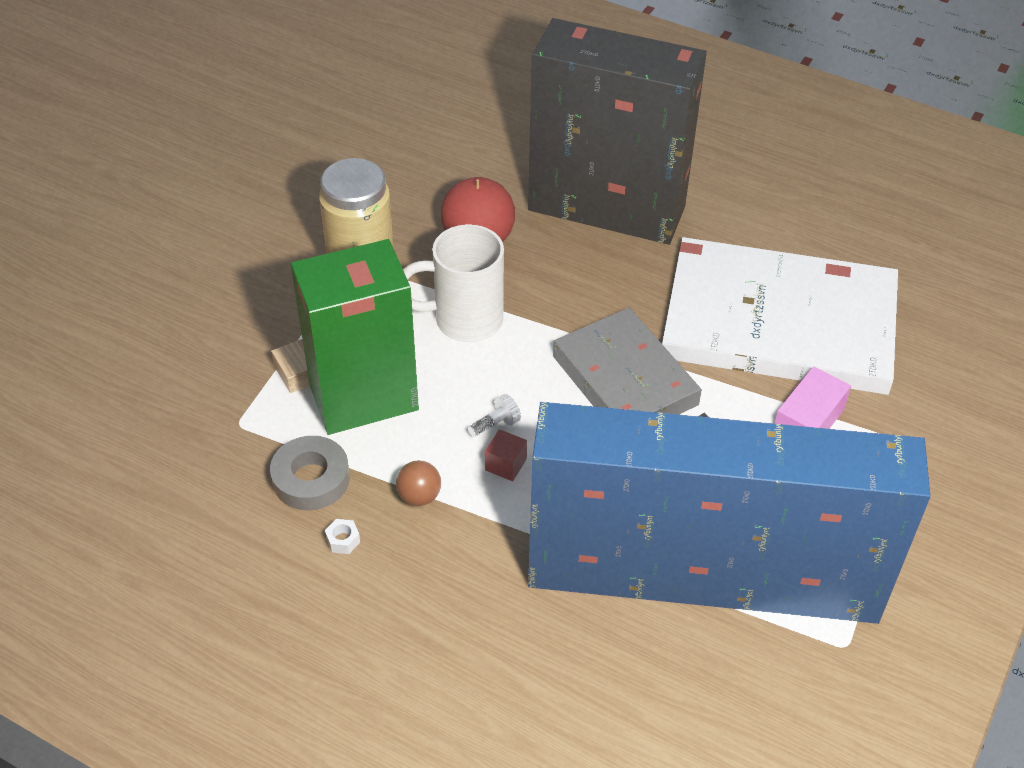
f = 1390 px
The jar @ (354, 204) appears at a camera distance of 1301 mm.
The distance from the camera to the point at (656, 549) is 1101 mm.
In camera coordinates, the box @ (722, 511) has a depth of 1052 mm.
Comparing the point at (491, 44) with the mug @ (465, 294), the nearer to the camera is the mug @ (465, 294).
